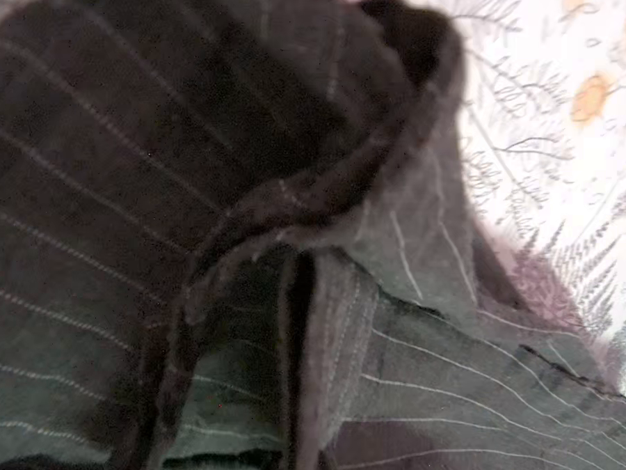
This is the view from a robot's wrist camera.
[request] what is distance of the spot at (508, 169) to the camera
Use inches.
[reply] 6.6 inches
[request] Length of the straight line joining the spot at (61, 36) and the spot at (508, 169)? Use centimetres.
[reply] 14.5 centimetres
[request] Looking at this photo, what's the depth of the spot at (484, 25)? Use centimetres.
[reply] 12.9 centimetres
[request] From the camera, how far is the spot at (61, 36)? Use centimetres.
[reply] 7.2 centimetres
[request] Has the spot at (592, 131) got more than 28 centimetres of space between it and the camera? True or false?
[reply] False
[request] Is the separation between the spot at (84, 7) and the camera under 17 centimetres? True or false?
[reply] True
